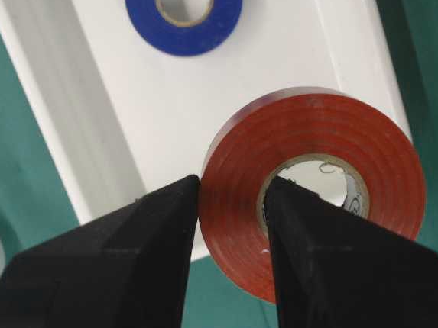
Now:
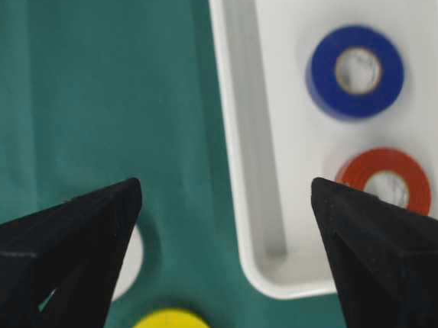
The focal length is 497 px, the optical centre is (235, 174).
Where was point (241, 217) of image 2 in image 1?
[79, 206]
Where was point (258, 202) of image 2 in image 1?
[111, 169]
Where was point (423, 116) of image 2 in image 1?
[282, 26]
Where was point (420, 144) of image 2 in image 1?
[282, 61]
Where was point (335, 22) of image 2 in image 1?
out of view
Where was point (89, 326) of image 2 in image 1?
on the gripper
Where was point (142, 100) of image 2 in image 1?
out of view
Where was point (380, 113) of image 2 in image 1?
[222, 41]
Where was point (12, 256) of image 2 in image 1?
on the gripper
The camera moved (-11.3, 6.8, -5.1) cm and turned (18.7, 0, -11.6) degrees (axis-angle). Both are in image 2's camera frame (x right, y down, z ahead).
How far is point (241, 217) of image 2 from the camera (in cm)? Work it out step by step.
In image 1: (79, 206)
Lens distortion: small
With the camera's turn undone = (79, 206) rotated by (-18.7, 0, 11.6) degrees = (48, 342)
Parallax in x = 48 - 241 = -193 px
Pixels from centre = 48 - 235 = -187 px
Depth = (focal length * move right - pixels from centre * move ahead) / parallax = (497 * (-11.3) - (-187) * (-5.1)) / (-193) = (-5616.1 - 953.7) / (-193) = -6569.8 / (-193) = 34.0 cm
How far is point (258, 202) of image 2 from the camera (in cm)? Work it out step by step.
In image 1: (111, 169)
Lens distortion: small
With the camera's turn undone = (111, 169) rotated by (-18.7, 0, 11.6) degrees = (92, 309)
Parallax in x = 92 - 258 = -166 px
Pixels from centre = 92 - 235 = -143 px
Depth = (focal length * move right - pixels from centre * move ahead) / parallax = (497 * (-11.3) - (-143) * (-5.1)) / (-166) = (-5616.1 - 729.3) / (-166) = -6345.4 / (-166) = 38.2 cm
